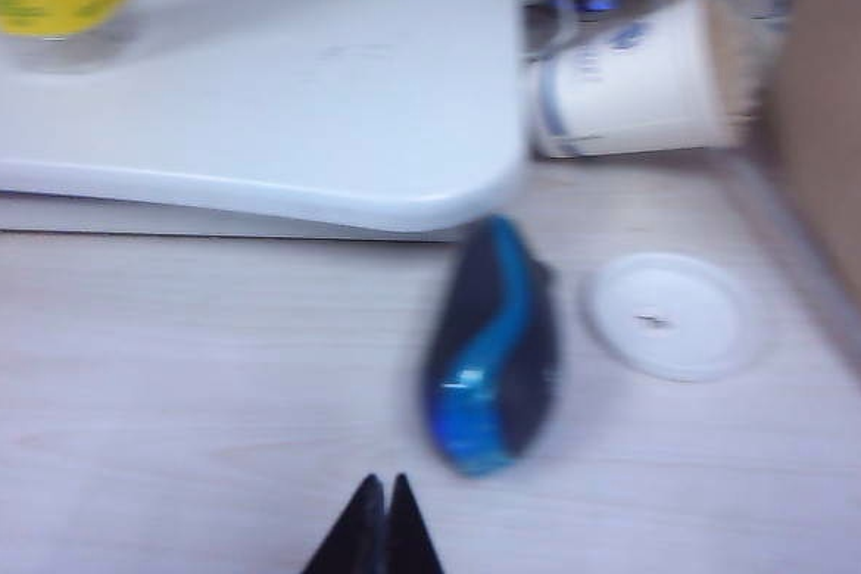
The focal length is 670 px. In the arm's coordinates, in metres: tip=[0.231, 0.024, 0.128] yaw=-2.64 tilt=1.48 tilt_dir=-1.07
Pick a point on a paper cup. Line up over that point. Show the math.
Paper cup: at (642, 81)
Where the gripper would land: below the picture
Offset right in the picture ≈ 0.090 m
Offset up in the picture ≈ 0.232 m
Picture right, in the arm's axes = (cos(yaw), sin(yaw)) = (cos(-2.64), sin(-2.64)) = (-0.877, -0.481)
Picture up, in the arm's axes = (-sin(yaw), cos(yaw)) = (0.481, -0.877)
Move = offset right × picture right + offset up × picture up = 0.090 × (-0.877, -0.481) + 0.232 × (0.481, -0.877) = (0.033, -0.247) m
New position = tip + move = (0.231, 0.024) + (0.033, -0.247) = (0.264, -0.223) m
Length of the move = √(0.033² + (-0.247)²) = 0.249 m
Lined up before the move (within 0.02 m)? 0.249 ≥ 0.02, so no
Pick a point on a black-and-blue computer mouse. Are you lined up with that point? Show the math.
Black-and-blue computer mouse: at (493, 346)
Where the gripper would land: below the picture
Offset right in the picture ≈ 0.017 m
Offset up in the picture ≈ 0.090 m
Picture right, in the arm's axes = (cos(yaw), sin(yaw)) = (cos(-2.64), sin(-2.64)) = (-0.877, -0.481)
Picture up, in the arm's axes = (-sin(yaw), cos(yaw)) = (0.481, -0.877)
Move = offset right × picture right + offset up × picture up = 0.017 × (-0.877, -0.481) + 0.090 × (0.481, -0.877) = (0.028, -0.087) m
New position = tip + move = (0.231, 0.024) + (0.028, -0.087) = (0.259, -0.063) m
Length of the move = √(0.028² + (-0.087)²) = 0.091 m
Lined up (within 0.02 m)? 0.091 ≥ 0.02, so no
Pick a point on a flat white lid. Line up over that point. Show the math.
Flat white lid: at (677, 317)
Where the gripper would land: below the picture
Offset right in the picture ≈ 0.096 m
Offset up in the picture ≈ 0.149 m
Picture right, in the arm's axes = (cos(yaw), sin(yaw)) = (cos(-2.64), sin(-2.64)) = (-0.877, -0.481)
Picture up, in the arm's axes = (-sin(yaw), cos(yaw)) = (0.481, -0.877)
Move = offset right × picture right + offset up × picture up = 0.096 × (-0.877, -0.481) + 0.149 × (0.481, -0.877) = (-0.013, -0.177) m
New position = tip + move = (0.231, 0.024) + (-0.013, -0.177) = (0.218, -0.153) m
Length of the move = √((-0.013)² + (-0.177)²) = 0.177 m
Lined up before the move (within 0.02 m)? 0.177 ≥ 0.02, so no
